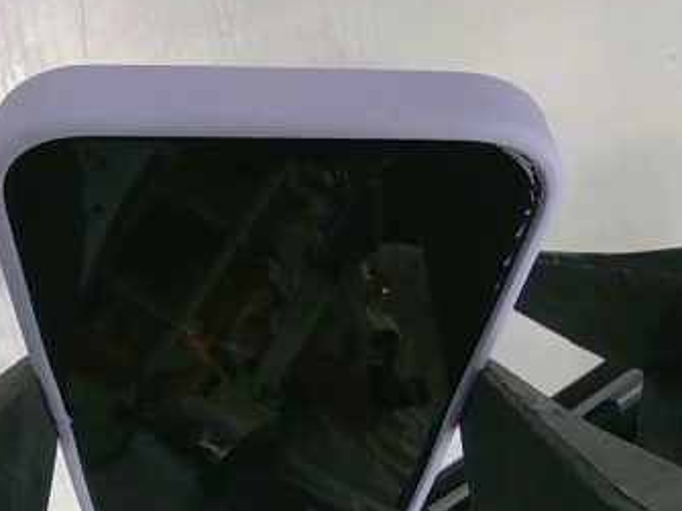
Say the depth of the spot at (503, 110). Report lengths in mm. No need to be exact. Just the number.
102
Which one is less deep in the scene, the spot at (273, 92) or the spot at (609, 249)?
spot at (273, 92)
Pick the farther one: the spot at (479, 200) or the spot at (674, 444).
spot at (674, 444)
Report the depth value at the spot at (243, 332). Report lengths in mm. No need to be exact. Just the number.
125
Could you tell me how far apart the spot at (609, 249) and the spot at (503, 110) really are, in mm? No need to be exact. Just the number.
441
how far away is the spot at (562, 51) from the camera in this shot
Report lengths in mm. No need to be exact. Just the number.
450
